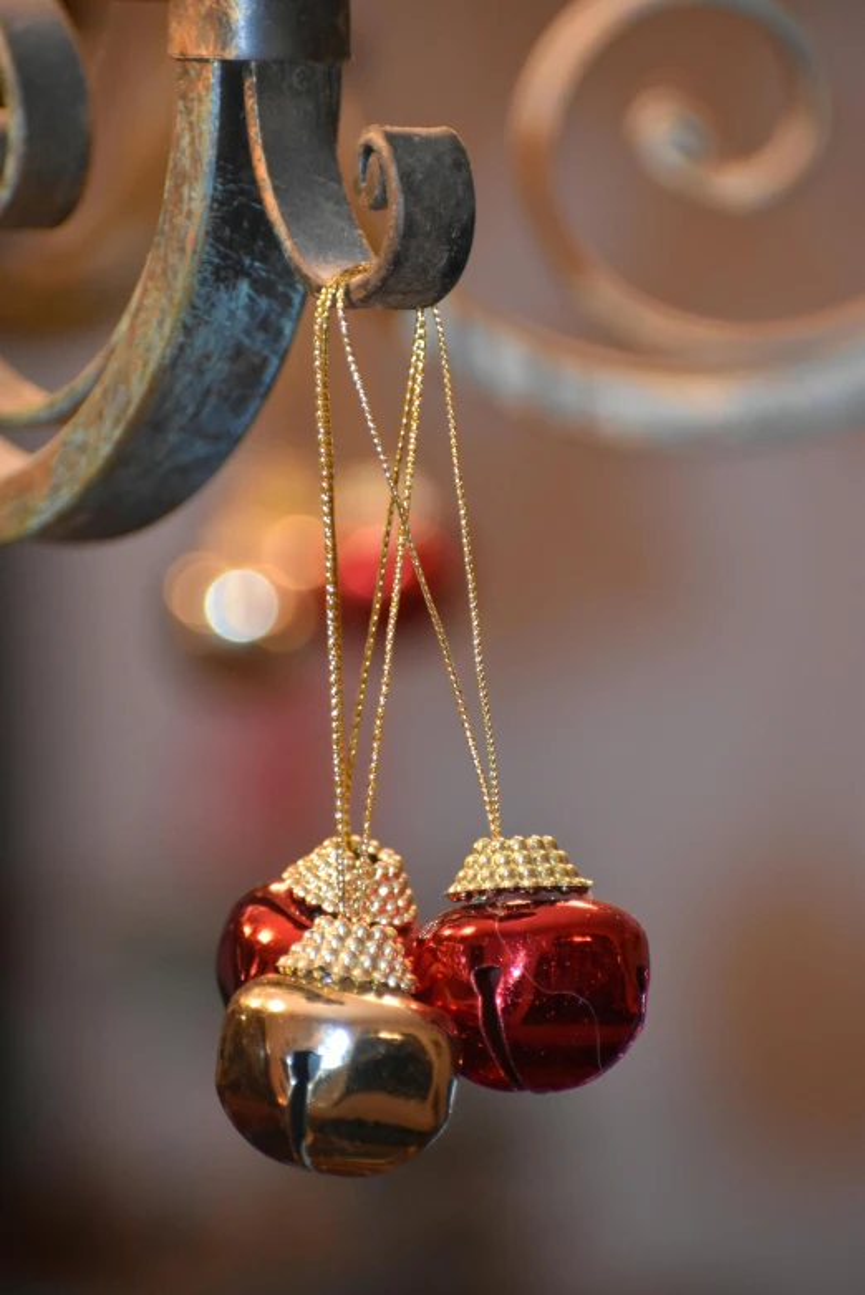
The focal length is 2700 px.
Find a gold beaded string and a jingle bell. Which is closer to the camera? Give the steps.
Gold beaded string: pixel (380, 580), depth ~ 42.5 cm
Jingle bell: pixel (337, 1057), depth ~ 38.3 cm
Comparison: 38.3 < 42.5
Closer: jingle bell
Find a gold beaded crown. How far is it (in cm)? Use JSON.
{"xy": [516, 868], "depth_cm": 41.9}
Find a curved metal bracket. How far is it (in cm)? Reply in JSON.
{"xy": [381, 184], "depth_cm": 35.6}
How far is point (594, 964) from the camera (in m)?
0.40
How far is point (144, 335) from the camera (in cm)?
38.6
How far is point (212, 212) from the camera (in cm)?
37.6
